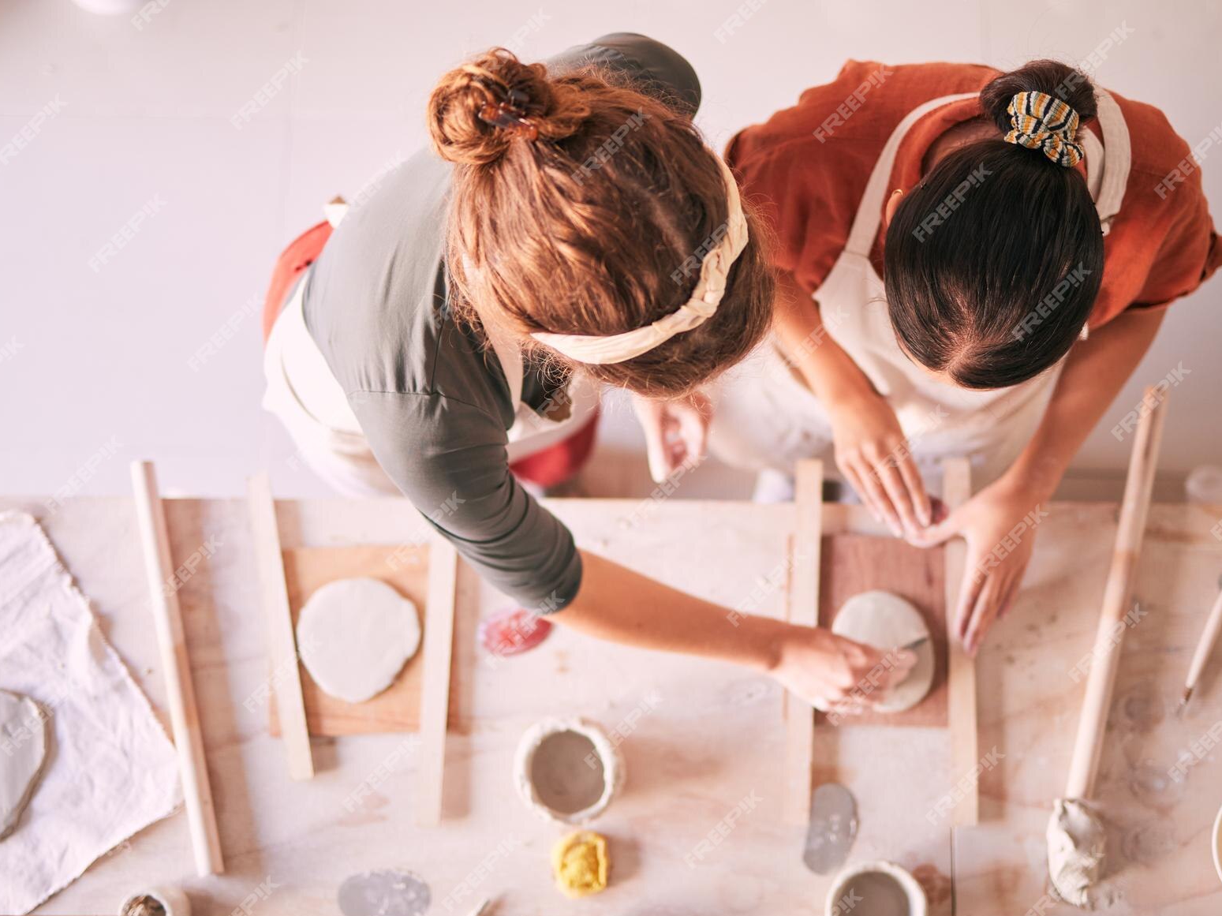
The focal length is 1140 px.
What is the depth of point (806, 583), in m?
1.178
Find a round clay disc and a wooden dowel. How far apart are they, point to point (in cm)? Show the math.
Round clay disc: at (356, 637), depth: about 116.5 cm
Wooden dowel: at (177, 672), depth: about 115.4 cm
Gap in the image plane: about 18.1 cm
Depth gap = 116.5 - 115.4 = 1.1 cm
Distance = sqrt(gap in the image plane^2 + depth gap^2) = sqrt(18.1^2 + 1.1^2) = 18.1 cm
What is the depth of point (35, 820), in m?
1.137
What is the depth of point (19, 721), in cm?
115.0
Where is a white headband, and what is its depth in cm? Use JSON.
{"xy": [676, 317], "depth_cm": 73.6}
